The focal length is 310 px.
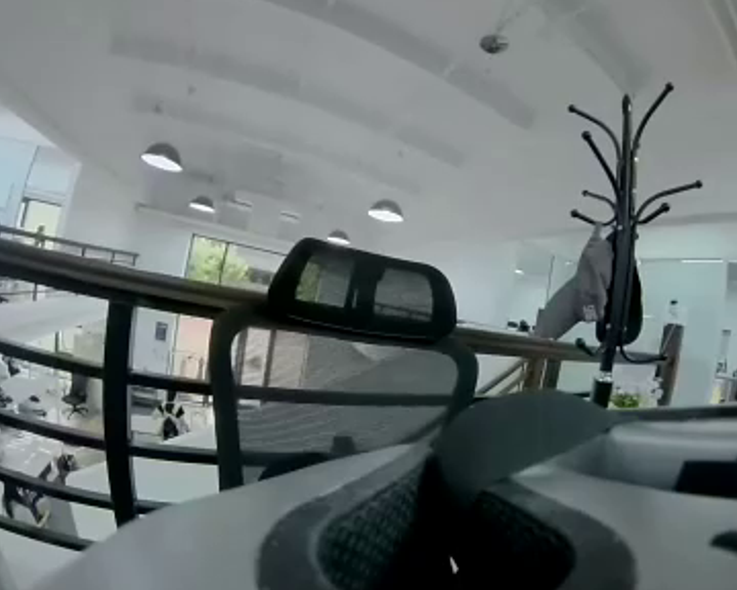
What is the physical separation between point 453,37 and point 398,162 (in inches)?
86.97

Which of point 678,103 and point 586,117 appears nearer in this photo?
point 586,117

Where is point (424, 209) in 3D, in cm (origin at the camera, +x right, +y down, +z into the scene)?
(96.5, -150.7, 525.1)

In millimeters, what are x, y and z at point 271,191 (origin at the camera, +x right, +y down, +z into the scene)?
(-1806, -1861, 5501)

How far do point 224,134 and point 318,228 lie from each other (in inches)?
96.53

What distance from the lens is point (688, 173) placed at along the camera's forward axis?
1552mm

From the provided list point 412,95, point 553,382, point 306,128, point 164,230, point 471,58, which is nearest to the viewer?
point 553,382

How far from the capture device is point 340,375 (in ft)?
1.945

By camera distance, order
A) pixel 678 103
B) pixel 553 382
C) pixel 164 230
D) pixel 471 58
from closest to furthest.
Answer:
pixel 553 382, pixel 678 103, pixel 471 58, pixel 164 230

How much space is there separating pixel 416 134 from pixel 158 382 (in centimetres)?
420.7

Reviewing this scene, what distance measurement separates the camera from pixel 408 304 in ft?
2.026

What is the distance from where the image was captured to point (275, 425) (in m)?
0.545

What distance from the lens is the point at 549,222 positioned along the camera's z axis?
2.977 metres

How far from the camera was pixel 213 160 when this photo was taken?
188.38 inches

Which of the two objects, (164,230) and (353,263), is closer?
(353,263)

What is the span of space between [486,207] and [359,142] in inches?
80.68

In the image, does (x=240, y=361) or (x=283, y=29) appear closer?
(x=240, y=361)

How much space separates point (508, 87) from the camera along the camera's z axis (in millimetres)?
2699

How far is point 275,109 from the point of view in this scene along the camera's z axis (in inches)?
149.08

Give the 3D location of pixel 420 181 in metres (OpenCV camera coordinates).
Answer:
(0.812, -1.863, 4.796)

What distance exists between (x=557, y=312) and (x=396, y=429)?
441 millimetres

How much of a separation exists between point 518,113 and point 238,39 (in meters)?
3.331

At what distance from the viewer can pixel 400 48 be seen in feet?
8.729
